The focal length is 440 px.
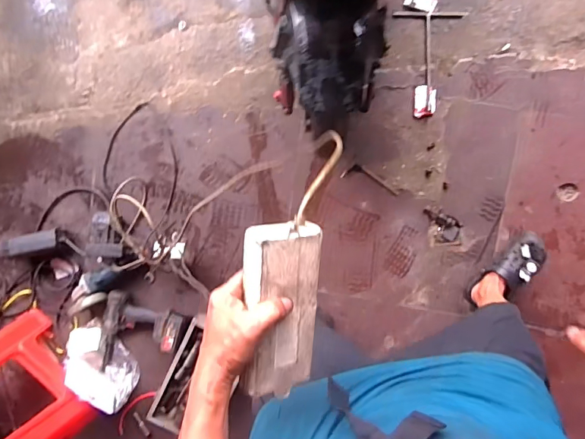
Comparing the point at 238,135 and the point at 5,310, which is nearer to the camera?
the point at 238,135

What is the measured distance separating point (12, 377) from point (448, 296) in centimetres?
145.3

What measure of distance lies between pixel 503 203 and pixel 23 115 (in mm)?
1498

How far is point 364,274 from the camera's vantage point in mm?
1308

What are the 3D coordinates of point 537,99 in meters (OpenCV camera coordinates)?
(0.677, -0.332, 1.204)

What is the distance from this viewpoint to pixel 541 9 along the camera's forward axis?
47.83 inches

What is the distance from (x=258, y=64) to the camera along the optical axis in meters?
1.297

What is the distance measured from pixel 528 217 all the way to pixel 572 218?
117mm

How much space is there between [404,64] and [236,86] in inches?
19.42

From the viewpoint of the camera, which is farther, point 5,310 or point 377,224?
point 5,310

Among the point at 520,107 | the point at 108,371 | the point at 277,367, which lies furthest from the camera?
the point at 108,371

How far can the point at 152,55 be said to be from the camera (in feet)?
4.430

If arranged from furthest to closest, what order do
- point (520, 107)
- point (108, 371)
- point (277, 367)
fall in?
point (108, 371), point (520, 107), point (277, 367)

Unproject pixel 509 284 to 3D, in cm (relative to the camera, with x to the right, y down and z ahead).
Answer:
(56.3, 16.8, 113.0)

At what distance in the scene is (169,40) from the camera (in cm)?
134.7

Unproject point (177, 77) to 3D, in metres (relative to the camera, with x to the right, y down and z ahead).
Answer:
(-0.344, -0.428, 1.317)

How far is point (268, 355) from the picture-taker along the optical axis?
1.568 ft

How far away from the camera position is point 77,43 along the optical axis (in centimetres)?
139.9

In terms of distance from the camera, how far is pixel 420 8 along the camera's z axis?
1.241 m

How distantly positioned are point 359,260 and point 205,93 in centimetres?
68.3

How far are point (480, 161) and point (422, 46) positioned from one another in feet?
1.197

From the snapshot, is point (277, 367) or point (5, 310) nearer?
point (277, 367)

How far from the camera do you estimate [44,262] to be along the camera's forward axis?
141.7 centimetres
